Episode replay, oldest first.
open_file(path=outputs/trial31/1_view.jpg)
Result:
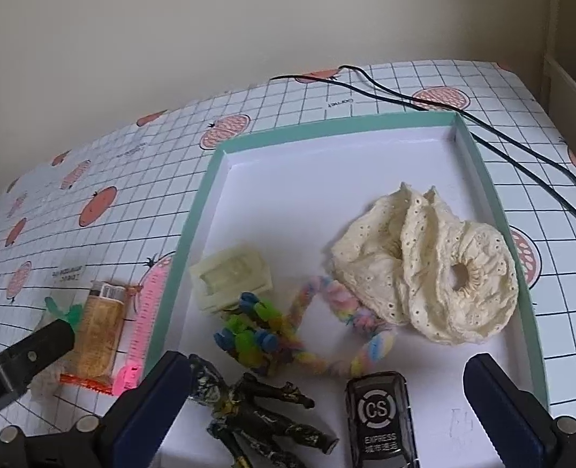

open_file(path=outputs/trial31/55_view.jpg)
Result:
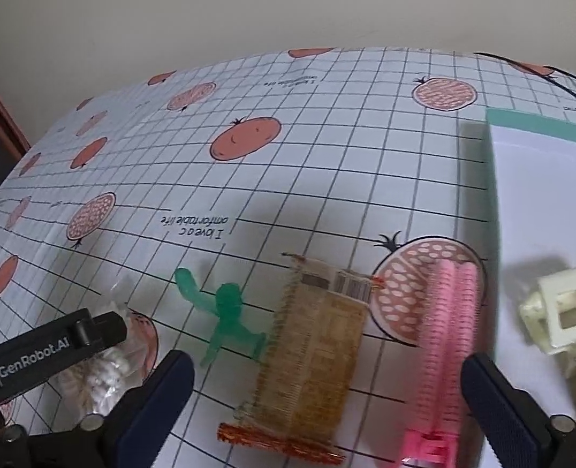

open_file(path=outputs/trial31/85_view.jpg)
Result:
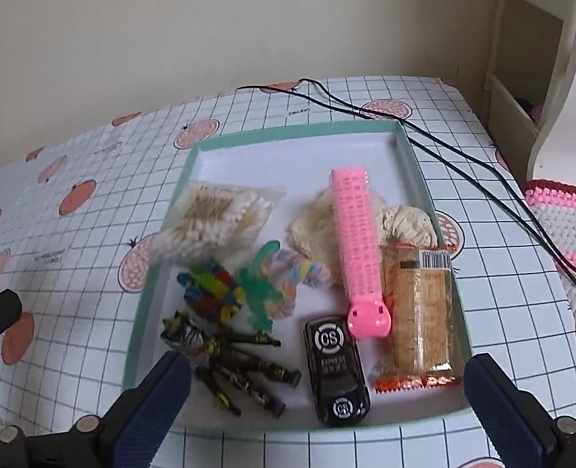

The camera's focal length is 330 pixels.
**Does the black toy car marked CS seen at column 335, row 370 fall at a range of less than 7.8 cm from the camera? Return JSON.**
{"estimate": false}

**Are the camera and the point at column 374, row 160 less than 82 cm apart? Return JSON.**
{"estimate": true}

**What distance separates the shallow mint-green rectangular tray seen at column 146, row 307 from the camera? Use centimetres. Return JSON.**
{"estimate_cm": 24}

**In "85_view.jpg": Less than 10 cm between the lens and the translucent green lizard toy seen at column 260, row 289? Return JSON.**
{"estimate": false}

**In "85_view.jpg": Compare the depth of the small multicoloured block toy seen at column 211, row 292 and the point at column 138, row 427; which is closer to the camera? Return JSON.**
{"estimate": "point at column 138, row 427"}

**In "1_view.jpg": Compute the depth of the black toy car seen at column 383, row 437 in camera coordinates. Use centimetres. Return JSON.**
{"estimate_cm": 12}

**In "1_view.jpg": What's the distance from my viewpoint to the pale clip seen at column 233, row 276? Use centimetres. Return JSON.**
{"estimate_cm": 22}

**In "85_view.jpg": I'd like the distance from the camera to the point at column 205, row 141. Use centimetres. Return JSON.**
{"estimate_cm": 36}

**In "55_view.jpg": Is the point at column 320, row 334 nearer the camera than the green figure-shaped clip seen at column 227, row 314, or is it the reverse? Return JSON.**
{"estimate": "point at column 320, row 334"}

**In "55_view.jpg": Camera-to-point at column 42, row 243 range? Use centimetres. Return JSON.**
{"estimate_cm": 31}

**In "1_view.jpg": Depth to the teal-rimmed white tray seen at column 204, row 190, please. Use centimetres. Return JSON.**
{"estimate_cm": 28}

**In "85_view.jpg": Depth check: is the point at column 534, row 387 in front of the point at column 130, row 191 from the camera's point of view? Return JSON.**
{"estimate": true}

